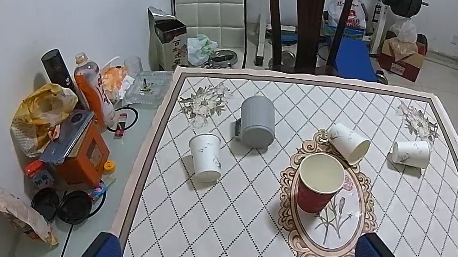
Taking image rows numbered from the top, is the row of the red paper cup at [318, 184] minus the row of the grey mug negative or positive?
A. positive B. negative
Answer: A
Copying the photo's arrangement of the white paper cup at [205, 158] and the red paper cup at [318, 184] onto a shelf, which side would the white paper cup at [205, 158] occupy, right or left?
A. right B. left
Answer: B
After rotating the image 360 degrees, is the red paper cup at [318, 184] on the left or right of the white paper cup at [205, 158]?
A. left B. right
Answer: B
